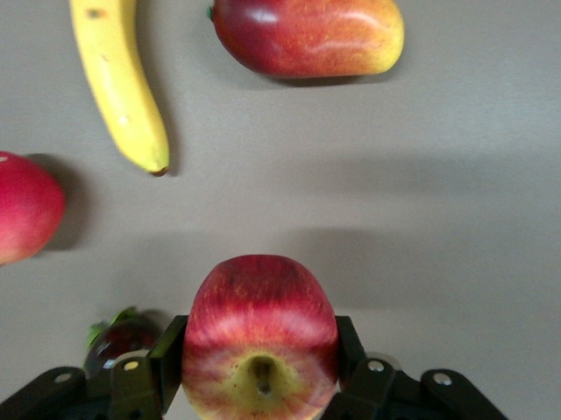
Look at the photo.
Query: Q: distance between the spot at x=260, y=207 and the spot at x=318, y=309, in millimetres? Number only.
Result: 147
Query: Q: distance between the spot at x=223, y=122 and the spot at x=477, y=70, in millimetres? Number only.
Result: 191
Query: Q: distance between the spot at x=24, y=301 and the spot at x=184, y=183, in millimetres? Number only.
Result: 180
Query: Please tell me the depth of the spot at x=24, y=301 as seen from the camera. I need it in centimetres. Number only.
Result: 29.3
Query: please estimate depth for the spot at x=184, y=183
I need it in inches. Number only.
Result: 10.6
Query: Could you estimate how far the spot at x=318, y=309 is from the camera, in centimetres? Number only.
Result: 13.3
